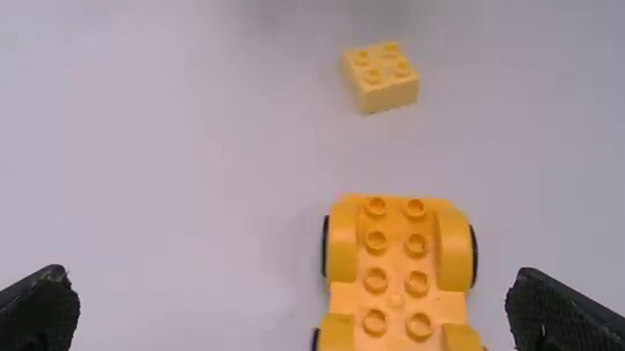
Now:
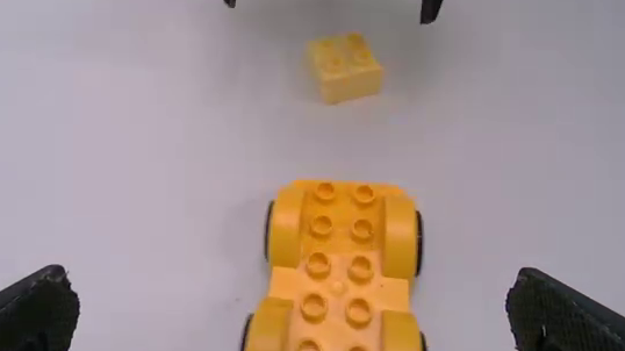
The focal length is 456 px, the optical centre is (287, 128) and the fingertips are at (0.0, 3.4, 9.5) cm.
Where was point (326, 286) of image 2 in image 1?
[384, 300]
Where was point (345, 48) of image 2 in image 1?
[383, 58]
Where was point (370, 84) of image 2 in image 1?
[408, 94]
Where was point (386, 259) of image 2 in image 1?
[442, 273]
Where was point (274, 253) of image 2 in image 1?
[332, 269]
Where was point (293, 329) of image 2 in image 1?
[357, 343]
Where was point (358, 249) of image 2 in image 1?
[413, 263]
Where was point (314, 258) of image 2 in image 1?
[372, 273]
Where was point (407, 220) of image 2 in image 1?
[461, 234]
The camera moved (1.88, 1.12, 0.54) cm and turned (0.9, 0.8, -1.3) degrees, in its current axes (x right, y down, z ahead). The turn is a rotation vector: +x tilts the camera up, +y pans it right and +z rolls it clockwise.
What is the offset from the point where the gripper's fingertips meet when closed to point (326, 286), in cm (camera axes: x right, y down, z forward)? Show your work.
Match in image 1: (384, 300)
Lens distortion: small
Without the rotation = (384, 300) rotated by (-0.9, -0.8, 1.3) degrees = (374, 310)
Disparity in x = 374 - 326 = 48 px
Pixels from centre = 374 - 287 = 87 px
Depth = (focal length · move right - pixels from centre · move ahead) / disparity = (456 · 1.88 - 87 · 0.54) / 48 = (857.28 - 46.98) / 48 = 810.3 / 48 = 16.9 cm
Right of the camera = (x - centre x) · depth / focal length = (326 - 287) · 16.9 / 456 = 1.4 cm
Down from the camera = (y - centre y) · depth / focal length = (286 - 128) · 16.9 / 456 = 5.9 cm
Offset = (right, down, depth) - fingertips = (1.4, 5.9, 16.9) - (0.0, 3.4, 9.5) = (1.4, 2.5, 7.4) cm
Is that point where the fingertips would close? no
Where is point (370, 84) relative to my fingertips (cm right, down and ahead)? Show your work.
Match in image 1: (408, 94)
Lens distortion: small
Without the rotation = (408, 94) rotated by (-0.9, -0.8, 1.3) degrees = (402, 104)
Disparity in x = 402 - 370 = 32 px
Pixels from centre = 402 - 287 = 115 px
Depth = (focal length · move right - pixels from centre · move ahead) / disparity = (456 · 1.88 - 115 · 0.54) / 32 = (857.28 - 62.1) / 32 = 795.18 / 32 = 24.8 cm
Right of the camera = (x - centre x) · depth / focal length = (370 - 287) · 24.8 / 456 = 4.5 cm
Down from the camera = (y - centre y) · depth / focal length = (84 - 128) · 24.8 / 456 = -2.4 cm
Offset = (right, down, depth) - fingertips = (4.5, -2.4, 24.8) - (0.0, 3.4, 9.5) = (4.5, -5.8, 15.3) cm
Is that point where the fingertips would close? no
